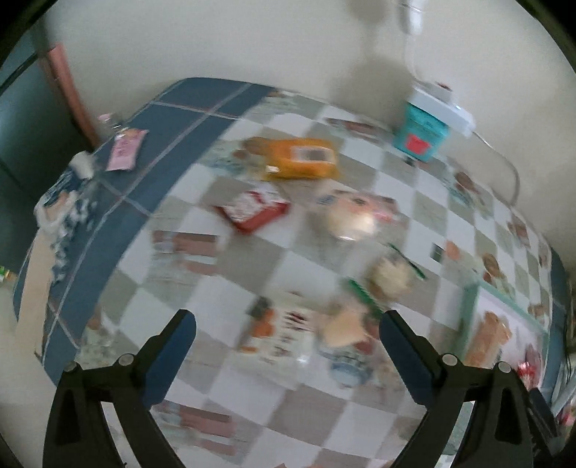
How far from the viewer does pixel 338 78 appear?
362 millimetres

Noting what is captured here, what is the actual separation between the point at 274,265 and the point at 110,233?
0.791 feet

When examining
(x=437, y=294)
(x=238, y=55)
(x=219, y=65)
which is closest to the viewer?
(x=437, y=294)

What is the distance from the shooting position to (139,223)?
0.262m

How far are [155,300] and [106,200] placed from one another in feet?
0.657

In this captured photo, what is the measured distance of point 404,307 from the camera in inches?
9.16

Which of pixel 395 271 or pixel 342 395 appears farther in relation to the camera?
pixel 395 271

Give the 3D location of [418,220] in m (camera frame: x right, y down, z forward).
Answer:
(0.188, -0.021, 0.289)

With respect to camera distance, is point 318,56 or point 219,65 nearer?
point 318,56

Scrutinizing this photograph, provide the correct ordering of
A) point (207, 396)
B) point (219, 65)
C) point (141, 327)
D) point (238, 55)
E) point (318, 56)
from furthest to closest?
point (219, 65) → point (238, 55) → point (318, 56) → point (141, 327) → point (207, 396)

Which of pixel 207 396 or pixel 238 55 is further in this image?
pixel 238 55

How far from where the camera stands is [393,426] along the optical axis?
16.5cm

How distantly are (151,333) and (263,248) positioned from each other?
16.5cm

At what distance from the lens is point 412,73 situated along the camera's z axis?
0.263 meters

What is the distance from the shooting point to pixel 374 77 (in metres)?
0.328

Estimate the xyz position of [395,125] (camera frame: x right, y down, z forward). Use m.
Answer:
(0.215, -0.223, 0.385)

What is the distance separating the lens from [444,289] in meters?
0.244

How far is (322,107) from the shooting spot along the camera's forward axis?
0.394 metres

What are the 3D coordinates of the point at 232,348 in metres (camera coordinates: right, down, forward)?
(-0.057, 0.115, 0.205)

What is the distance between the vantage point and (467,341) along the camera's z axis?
184mm

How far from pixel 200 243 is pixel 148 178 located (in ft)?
0.514

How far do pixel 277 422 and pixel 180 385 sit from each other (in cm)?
10.8

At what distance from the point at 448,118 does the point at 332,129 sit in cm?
20.5
